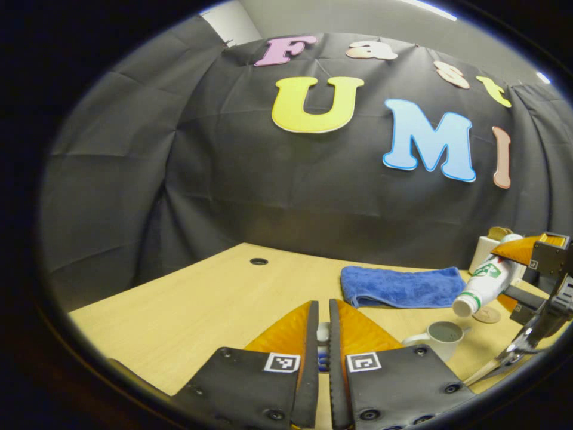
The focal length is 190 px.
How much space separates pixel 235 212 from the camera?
76.9cm

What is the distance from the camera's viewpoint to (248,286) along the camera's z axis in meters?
0.42

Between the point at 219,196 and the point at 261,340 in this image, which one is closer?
the point at 261,340

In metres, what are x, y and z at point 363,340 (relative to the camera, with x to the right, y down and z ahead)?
(0.034, 0.071, 0.068)

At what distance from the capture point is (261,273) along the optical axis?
51.5cm

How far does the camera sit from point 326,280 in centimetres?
49.6

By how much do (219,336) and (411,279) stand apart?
0.49m

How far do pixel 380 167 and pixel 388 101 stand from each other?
341mm

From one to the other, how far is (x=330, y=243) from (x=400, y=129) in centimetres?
56.5

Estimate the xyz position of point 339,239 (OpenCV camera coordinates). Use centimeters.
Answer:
(19.2, 10.4, 66.7)

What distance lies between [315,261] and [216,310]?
1.382ft

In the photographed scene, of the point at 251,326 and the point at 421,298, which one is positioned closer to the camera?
the point at 251,326

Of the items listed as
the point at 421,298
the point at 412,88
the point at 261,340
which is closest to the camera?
the point at 261,340

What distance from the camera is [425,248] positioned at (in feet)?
1.81

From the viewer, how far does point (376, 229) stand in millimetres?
614

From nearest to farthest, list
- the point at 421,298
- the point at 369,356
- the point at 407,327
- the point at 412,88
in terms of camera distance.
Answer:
the point at 369,356, the point at 407,327, the point at 421,298, the point at 412,88

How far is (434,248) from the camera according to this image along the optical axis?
0.54 m

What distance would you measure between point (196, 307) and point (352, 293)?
1.083ft

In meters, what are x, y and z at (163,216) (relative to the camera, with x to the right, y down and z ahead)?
(-0.596, 0.006, 0.768)

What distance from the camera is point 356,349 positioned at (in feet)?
0.20

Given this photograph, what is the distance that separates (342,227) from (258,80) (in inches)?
33.72

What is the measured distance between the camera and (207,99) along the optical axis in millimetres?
689

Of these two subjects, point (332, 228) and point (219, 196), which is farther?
point (219, 196)
